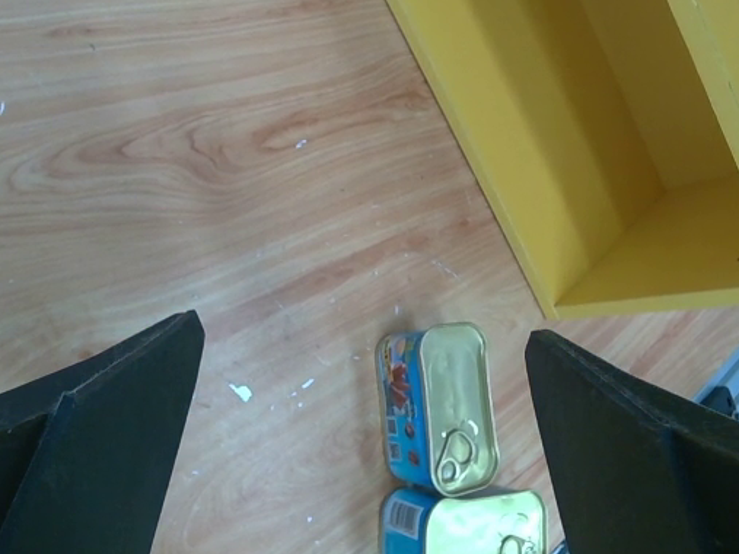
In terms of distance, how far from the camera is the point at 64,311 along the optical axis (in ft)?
0.92

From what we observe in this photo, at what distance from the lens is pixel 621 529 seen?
9.4cm

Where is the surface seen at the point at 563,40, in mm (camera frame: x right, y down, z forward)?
(179, -218, 517)

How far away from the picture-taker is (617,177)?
53.4cm

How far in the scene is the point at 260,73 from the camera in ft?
1.17

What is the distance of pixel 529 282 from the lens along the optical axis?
464 millimetres

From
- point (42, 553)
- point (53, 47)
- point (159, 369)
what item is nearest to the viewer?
point (42, 553)

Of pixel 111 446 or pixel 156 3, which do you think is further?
pixel 156 3

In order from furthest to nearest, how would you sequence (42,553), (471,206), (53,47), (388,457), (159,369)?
(471,206)
(388,457)
(53,47)
(159,369)
(42,553)

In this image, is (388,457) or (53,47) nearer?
(53,47)

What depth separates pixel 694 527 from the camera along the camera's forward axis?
74 millimetres

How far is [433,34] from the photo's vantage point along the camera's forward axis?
1.404ft

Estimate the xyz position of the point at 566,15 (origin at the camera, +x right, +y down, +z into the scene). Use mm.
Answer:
(185, -246, 526)

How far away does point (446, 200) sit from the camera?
16.95 inches

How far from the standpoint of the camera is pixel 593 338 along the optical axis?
0.51 m

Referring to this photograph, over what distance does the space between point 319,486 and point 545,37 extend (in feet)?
1.38

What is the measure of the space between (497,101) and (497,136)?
3.0 centimetres

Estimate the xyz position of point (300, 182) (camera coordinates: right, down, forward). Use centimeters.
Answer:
(-4.4, -6.0, 36.4)

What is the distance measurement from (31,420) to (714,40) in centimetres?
34.4

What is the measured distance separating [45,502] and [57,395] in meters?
0.02

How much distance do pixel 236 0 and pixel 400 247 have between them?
0.632 ft

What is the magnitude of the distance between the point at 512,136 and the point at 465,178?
0.190 feet

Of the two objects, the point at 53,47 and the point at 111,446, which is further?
the point at 53,47
